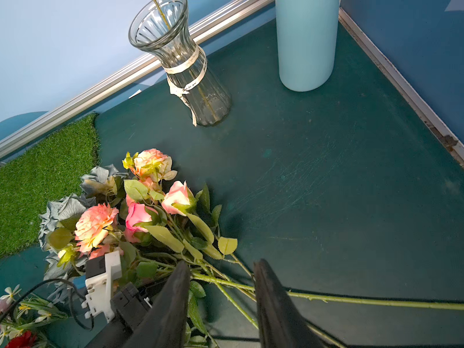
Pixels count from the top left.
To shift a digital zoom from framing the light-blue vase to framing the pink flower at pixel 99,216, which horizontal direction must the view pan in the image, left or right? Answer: left
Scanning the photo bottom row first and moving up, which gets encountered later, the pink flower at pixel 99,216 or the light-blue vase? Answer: the light-blue vase
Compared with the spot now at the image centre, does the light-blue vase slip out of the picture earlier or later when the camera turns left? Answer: earlier
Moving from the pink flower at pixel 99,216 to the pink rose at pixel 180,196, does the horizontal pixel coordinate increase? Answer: yes
